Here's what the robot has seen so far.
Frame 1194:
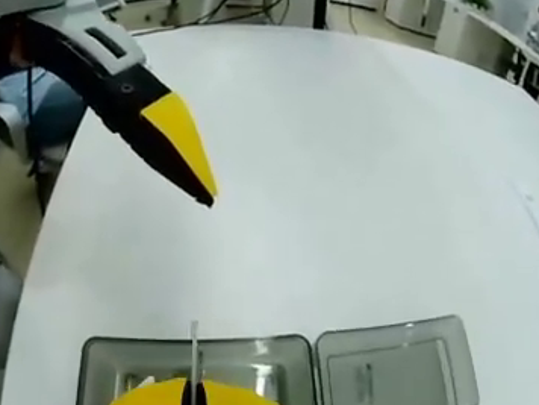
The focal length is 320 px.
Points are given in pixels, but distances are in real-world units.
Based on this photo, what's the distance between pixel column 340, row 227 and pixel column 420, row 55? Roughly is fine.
Around 61cm.
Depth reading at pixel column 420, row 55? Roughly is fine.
The camera is 64cm from pixel column 420, row 55.
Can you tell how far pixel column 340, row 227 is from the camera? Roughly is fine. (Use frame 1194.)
I'd say 26cm.
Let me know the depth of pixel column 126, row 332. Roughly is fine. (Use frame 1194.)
The depth is 18cm.
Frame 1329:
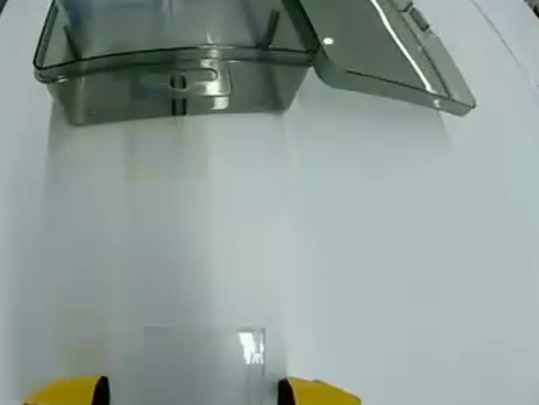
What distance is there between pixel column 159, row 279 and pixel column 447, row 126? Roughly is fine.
I'd say 21cm.
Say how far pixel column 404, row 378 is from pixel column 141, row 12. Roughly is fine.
Roughly 22cm.
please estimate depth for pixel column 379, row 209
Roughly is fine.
Pixel column 379, row 209 sits about 16cm away.
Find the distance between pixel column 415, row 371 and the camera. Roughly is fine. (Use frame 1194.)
Roughly 16cm.
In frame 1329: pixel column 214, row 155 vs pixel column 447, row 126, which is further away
Pixel column 447, row 126, I'd say.
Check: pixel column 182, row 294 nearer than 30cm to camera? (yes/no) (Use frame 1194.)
yes
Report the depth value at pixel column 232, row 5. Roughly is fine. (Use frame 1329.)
I'd estimate 14cm.
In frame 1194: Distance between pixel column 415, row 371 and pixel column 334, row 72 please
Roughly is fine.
Around 43cm.
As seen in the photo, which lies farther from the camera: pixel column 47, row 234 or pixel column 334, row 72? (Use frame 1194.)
I'd go with pixel column 334, row 72.
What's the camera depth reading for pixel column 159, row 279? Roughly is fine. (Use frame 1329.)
The camera is 12cm from pixel column 159, row 279.
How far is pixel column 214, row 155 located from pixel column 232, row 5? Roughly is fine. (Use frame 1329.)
Approximately 8cm.
